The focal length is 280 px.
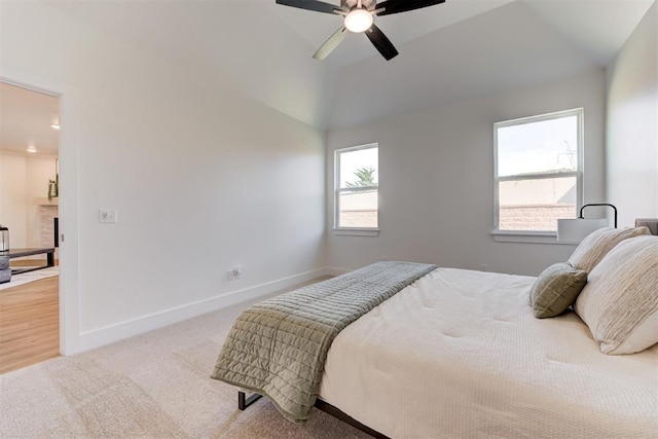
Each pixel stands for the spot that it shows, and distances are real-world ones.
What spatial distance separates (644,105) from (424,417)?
9.14ft

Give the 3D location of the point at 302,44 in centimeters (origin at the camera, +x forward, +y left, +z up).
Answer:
(336, 31, 209)

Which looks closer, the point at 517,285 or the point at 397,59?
the point at 517,285

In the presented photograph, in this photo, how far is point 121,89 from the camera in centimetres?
249

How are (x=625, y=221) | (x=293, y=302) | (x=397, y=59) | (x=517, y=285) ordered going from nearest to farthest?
(x=293, y=302)
(x=517, y=285)
(x=625, y=221)
(x=397, y=59)

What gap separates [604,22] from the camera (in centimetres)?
243

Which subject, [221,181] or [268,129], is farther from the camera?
[268,129]

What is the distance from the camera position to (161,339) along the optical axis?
2479 millimetres

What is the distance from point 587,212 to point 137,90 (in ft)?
15.8

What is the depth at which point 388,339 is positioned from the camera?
46.7 inches

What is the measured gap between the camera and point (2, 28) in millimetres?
1874

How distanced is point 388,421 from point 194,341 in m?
1.98

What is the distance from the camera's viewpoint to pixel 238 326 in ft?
5.01

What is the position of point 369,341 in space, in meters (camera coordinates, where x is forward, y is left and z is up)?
(1.19, -0.17, -0.52)

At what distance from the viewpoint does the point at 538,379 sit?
0.89 metres

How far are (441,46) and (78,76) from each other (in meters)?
3.55

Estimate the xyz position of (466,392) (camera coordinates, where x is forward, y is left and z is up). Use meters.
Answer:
(0.94, -0.46, -0.58)

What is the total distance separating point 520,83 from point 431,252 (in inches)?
92.7

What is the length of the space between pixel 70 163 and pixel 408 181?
150 inches

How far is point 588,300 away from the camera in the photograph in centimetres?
124

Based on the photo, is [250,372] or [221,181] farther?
[221,181]

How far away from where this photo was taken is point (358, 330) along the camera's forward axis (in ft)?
4.21

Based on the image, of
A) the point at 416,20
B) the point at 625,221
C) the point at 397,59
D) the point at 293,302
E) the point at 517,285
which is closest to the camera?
the point at 293,302
